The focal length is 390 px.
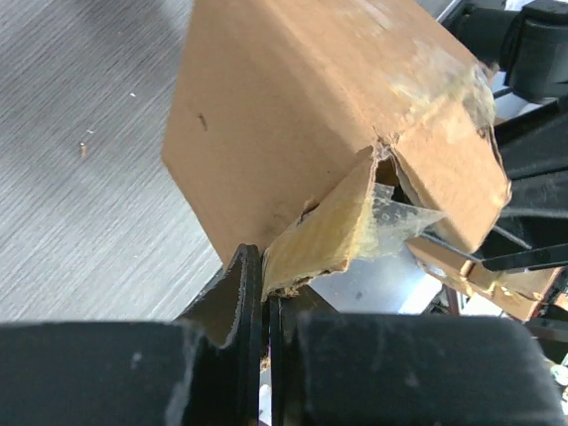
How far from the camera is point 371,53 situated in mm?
116

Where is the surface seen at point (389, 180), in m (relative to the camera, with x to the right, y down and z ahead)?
(0.028, -0.009, 0.105)

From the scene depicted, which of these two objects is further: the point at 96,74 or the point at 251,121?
the point at 96,74

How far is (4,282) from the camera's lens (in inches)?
9.22

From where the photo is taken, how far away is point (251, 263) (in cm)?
11.7

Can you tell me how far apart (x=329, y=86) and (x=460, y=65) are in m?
0.052

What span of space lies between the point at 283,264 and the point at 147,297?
0.245 metres

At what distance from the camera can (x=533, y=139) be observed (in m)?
0.143

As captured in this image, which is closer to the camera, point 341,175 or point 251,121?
point 341,175

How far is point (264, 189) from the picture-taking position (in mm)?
140

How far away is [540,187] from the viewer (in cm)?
14.0

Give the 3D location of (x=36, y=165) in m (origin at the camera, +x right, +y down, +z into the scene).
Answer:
(-0.143, -0.028, 0.219)

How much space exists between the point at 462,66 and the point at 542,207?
0.189 feet

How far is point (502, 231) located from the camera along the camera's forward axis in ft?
0.531

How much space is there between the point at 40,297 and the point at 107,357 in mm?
271

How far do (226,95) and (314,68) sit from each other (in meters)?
0.041

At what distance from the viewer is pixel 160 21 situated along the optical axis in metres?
0.232

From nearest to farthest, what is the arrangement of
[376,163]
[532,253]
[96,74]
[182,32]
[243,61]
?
1. [376,163]
2. [243,61]
3. [532,253]
4. [96,74]
5. [182,32]

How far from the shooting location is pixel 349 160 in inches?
4.01

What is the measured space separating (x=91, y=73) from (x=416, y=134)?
0.640ft

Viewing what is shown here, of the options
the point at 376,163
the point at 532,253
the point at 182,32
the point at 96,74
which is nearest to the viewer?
the point at 376,163

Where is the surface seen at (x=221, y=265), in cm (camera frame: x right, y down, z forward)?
(-5.8, 4.9, 36.2)
